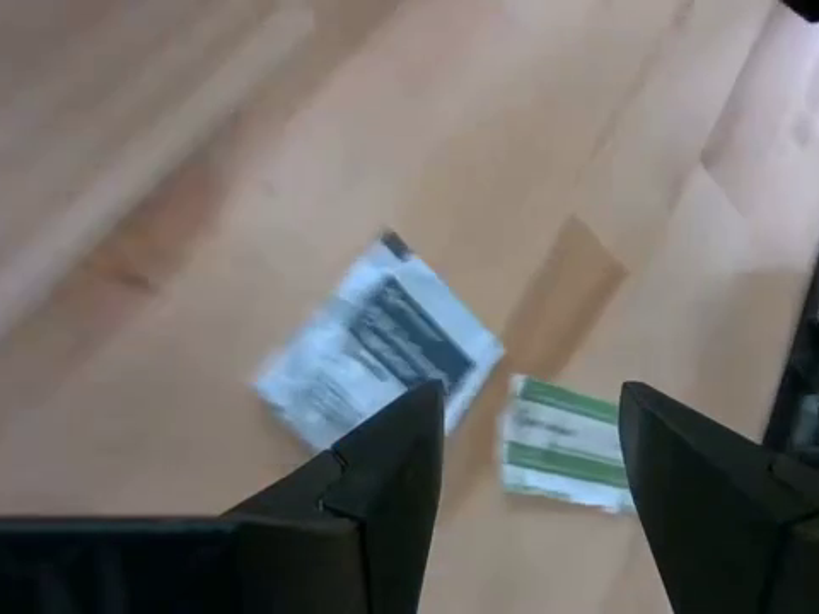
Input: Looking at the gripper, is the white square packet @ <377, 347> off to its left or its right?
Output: left
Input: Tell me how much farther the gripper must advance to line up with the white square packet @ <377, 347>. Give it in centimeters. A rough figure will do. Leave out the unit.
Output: 4
